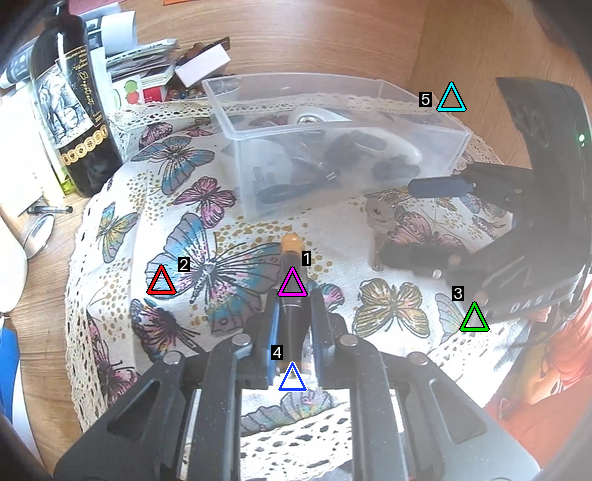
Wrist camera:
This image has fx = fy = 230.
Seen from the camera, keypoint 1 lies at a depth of 12 centimetres.
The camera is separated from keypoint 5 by 32 centimetres.
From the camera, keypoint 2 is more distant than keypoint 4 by 3 centimetres.
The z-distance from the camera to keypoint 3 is 7 centimetres.
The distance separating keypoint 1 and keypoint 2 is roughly 8 centimetres.
